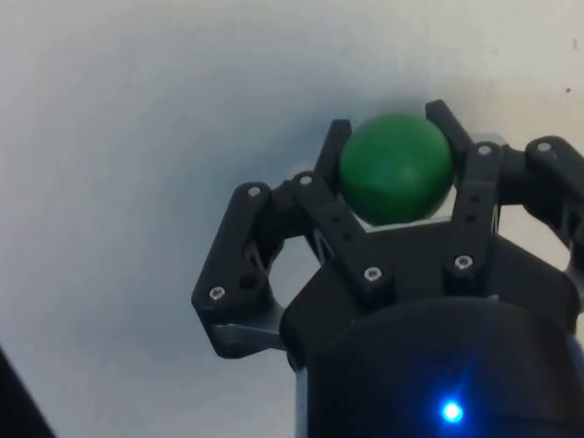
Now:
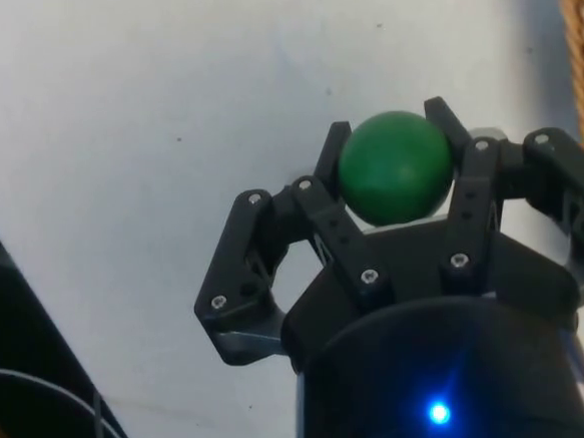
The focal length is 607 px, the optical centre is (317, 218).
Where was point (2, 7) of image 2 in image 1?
[24, 14]
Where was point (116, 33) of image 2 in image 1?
[193, 67]
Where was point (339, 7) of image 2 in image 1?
[521, 60]
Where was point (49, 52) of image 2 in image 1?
[87, 83]
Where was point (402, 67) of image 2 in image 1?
[582, 144]
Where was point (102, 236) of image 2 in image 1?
[120, 316]
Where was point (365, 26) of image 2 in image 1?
[549, 88]
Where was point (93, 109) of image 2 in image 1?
[138, 163]
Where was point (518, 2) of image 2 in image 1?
out of view
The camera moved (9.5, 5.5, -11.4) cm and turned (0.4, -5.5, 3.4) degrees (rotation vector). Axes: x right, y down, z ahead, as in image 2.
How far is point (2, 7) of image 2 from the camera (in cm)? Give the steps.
Same point in image 1: (24, 14)
Lens distortion: small
Corrected for the turn = (24, 14) rotated by (-0.4, 5.5, -3.4) degrees = (83, 42)
Parallax in x = 83 - 2 = 81 px
Pixels from centre = 83 - 317 = -234 px
Depth = (focal length * move right - pixels from centre * move ahead) / parallax = (607 * 9.5 - (-234) * (-11.4)) / 81 = (5766.5 - 2667.6) / 81 = 3098.9 / 81 = 38.3 cm
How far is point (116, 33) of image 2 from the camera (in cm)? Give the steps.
Same point in image 1: (193, 67)
Lens distortion: small
Corrected for the turn = (193, 67) rotated by (-0.4, 5.5, -3.4) degrees = (244, 80)
Parallax in x = 244 - 116 = 128 px
Pixels from centre = 244 - 317 = -73 px
Depth = (focal length * move right - pixels from centre * move ahead) / parallax = (607 * 9.5 - (-73) * (-11.4)) / 128 = (5766.5 - 832.2) / 128 = 4934.3 / 128 = 38.5 cm
